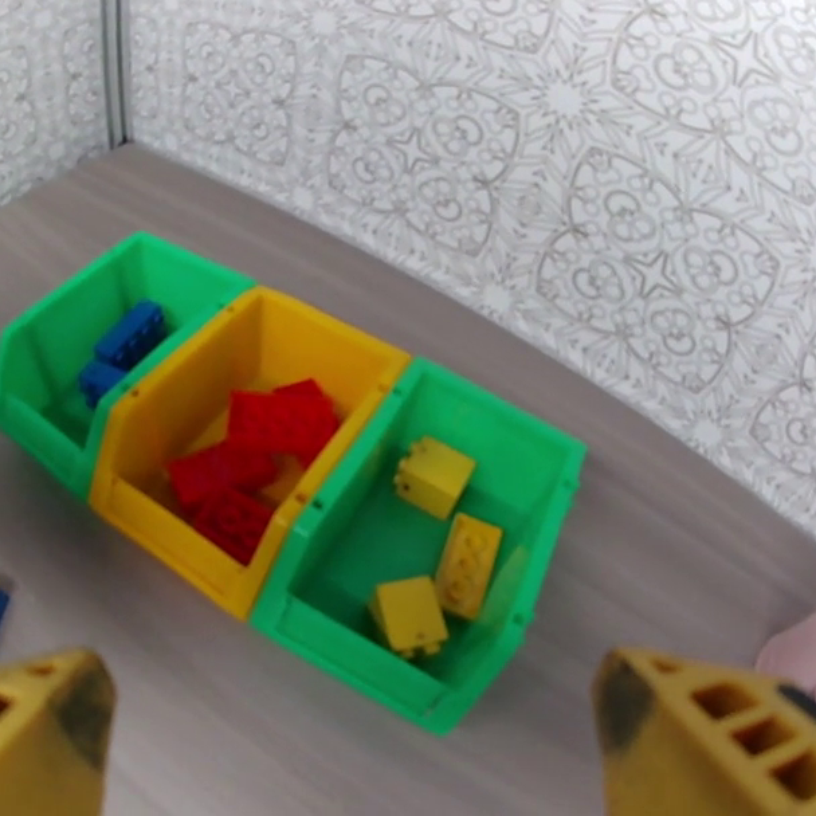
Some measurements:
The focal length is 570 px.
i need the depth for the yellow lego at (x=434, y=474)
13.7 inches.
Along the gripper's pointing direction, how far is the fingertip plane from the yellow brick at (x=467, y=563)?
Looks like 7.8 inches.
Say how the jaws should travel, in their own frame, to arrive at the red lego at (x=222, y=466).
The fingertips will meet the red lego at (x=222, y=466) after a gripper-frame move of 3.5 inches to the left, 3.9 inches down and 9.1 inches forward.
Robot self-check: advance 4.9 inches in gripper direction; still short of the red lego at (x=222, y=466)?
Yep.
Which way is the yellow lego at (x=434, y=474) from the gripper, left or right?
That's right.
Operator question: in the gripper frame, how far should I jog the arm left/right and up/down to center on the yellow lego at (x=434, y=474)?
Aligning the claw with the yellow lego at (x=434, y=474) in the gripper's own frame takes 1.7 inches to the right and 4.2 inches down.
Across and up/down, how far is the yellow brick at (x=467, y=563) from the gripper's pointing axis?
Go 2.5 inches to the right and 5.9 inches down.
